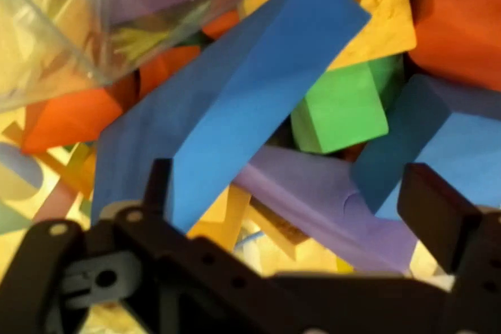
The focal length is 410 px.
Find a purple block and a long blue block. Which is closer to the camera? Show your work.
Purple block: pixel (319, 198), depth ≈ 24.8 cm
Long blue block: pixel (235, 91), depth ≈ 16.1 cm
Compare the depths: 16.1 < 24.8
Answer: long blue block
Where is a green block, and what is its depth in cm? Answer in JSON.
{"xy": [342, 110], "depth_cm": 21.5}
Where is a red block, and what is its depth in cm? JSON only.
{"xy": [483, 29], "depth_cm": 19.6}
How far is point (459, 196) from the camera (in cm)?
13.0
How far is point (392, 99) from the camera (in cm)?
23.3
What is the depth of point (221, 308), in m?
0.078
